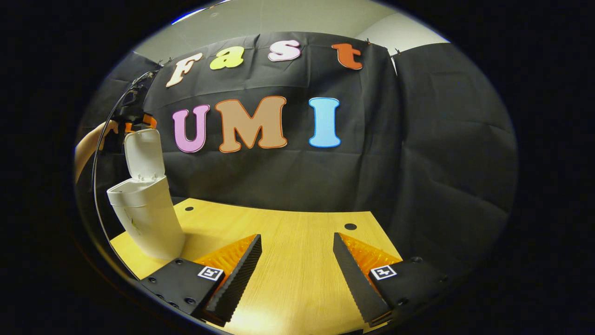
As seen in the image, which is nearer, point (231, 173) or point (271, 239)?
point (271, 239)

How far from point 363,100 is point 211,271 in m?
0.894

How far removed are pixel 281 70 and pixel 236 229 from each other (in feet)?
2.947

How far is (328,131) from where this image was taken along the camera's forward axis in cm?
69.0

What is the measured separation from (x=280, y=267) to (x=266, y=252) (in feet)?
0.268

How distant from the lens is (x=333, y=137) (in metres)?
0.699

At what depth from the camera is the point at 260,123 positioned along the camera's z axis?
68.3cm

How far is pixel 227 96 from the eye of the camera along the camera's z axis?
64.4cm

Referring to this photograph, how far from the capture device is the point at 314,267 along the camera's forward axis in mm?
370

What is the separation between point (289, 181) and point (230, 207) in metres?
0.349

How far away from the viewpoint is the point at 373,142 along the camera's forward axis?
0.699 m

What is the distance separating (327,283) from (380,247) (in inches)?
9.65

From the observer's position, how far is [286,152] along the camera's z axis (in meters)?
0.728

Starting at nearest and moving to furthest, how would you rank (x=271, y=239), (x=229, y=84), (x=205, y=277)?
(x=205, y=277) → (x=271, y=239) → (x=229, y=84)

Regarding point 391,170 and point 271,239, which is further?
point 391,170

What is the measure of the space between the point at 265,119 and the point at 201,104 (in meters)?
0.428

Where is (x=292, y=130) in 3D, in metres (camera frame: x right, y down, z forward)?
(-0.003, -0.284, 0.694)

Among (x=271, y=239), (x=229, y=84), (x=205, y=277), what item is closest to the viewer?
(x=205, y=277)

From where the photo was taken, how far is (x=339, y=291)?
27.2cm

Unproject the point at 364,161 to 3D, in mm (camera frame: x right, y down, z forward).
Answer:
(369, -125, 728)

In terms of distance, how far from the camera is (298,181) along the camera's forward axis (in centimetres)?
76.9

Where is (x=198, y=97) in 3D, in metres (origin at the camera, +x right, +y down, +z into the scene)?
(-0.556, -0.565, 0.637)

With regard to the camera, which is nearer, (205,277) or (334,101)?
(205,277)
